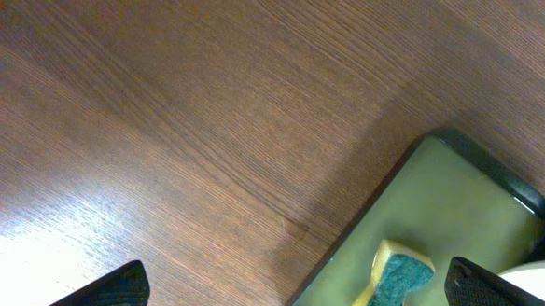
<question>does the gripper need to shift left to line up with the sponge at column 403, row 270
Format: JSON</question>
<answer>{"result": false}</answer>
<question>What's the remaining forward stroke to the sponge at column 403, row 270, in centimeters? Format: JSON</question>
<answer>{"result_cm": 15.1}</answer>
